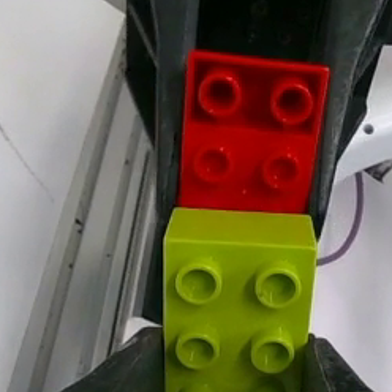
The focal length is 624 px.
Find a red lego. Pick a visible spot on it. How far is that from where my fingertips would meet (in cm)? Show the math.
Where the fingertips would meet: pixel (232, 348), depth ≈ 14.9 cm
Red lego: pixel (258, 131), depth ≈ 14.6 cm
Ahead = object depth - fingertip depth = 14.6 - 14.9 = -0.3 cm
Right of the fingertips ≈ 0.6 cm
Down from the fingertips ≈ -5.1 cm
Total distance = √(ahead² + right² + down²) = √((-0.3)² + 0.6² + (-5.1)²) = 5.1 cm
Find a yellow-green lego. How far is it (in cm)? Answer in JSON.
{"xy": [239, 345], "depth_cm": 13.3}
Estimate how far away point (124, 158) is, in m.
0.556
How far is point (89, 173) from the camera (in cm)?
51.7
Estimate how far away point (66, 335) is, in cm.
43.6
